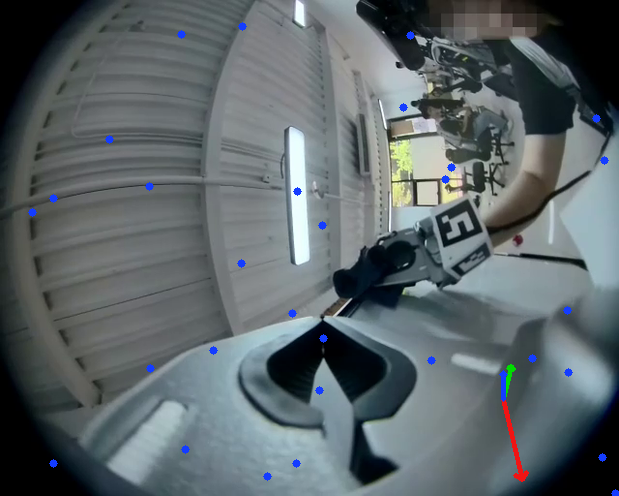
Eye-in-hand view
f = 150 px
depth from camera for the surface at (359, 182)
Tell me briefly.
Depth: 2.83 meters.

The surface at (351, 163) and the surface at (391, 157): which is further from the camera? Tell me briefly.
The farther one is the surface at (391, 157).

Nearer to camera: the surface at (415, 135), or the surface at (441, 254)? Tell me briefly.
That would be the surface at (441, 254).

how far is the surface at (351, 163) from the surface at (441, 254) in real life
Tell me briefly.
About 2.92 meters, straight-line.

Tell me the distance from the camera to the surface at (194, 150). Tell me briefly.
About 0.75 meters.

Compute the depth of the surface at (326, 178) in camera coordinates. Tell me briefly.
Around 2.00 meters.

